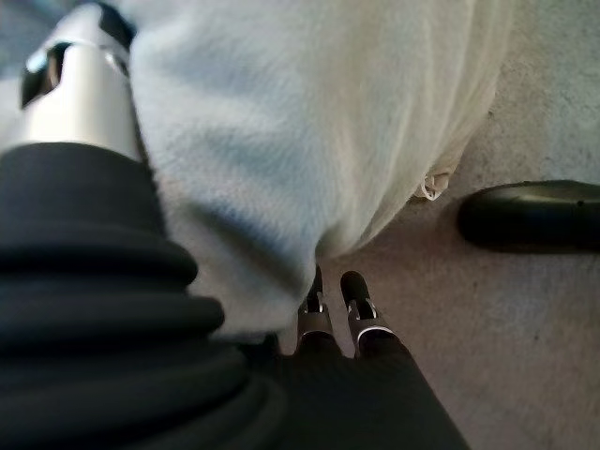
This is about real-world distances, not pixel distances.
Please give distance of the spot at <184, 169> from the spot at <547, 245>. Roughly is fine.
About 34 cm apart.
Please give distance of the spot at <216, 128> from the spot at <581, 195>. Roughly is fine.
Estimated: 33 cm.
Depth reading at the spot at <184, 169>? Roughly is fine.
8 cm from the camera.
